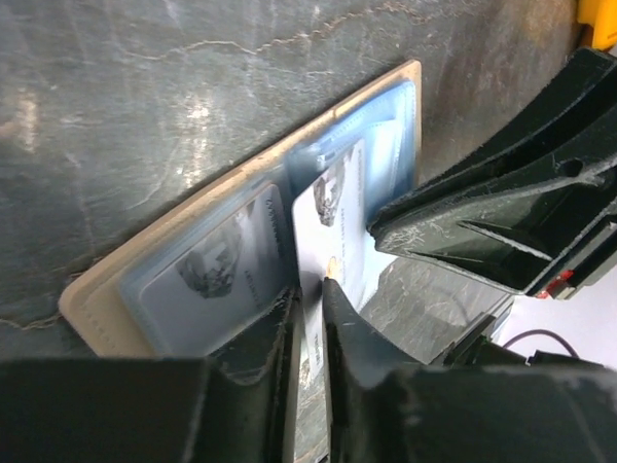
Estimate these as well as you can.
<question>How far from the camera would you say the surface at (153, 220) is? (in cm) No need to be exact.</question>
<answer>Around 10 cm.</answer>
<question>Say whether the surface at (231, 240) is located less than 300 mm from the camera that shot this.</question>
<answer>yes</answer>
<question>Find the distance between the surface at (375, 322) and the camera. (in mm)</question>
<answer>It's roughly 245 mm from the lens.</answer>
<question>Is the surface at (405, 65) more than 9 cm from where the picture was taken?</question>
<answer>yes</answer>
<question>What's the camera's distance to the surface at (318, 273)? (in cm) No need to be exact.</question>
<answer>15 cm.</answer>
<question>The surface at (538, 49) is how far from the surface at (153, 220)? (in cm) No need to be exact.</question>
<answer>My estimate is 37 cm.</answer>
